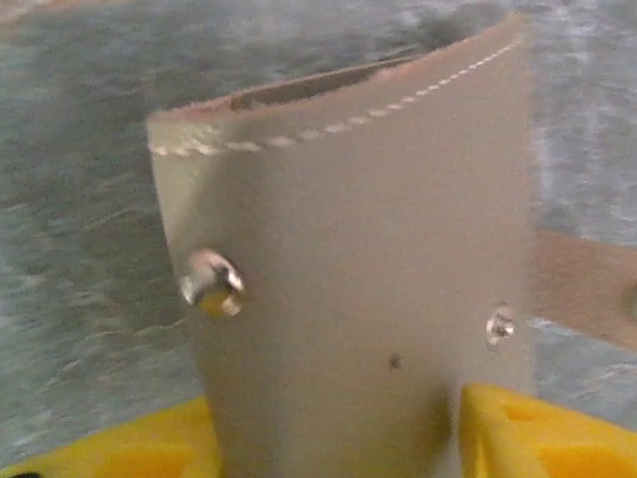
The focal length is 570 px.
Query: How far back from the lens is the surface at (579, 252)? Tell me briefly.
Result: 119 millimeters from the camera.
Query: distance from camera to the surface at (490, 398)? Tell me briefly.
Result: 83 millimeters.
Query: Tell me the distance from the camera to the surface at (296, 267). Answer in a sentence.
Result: The camera is 65 millimeters from the surface at (296, 267).
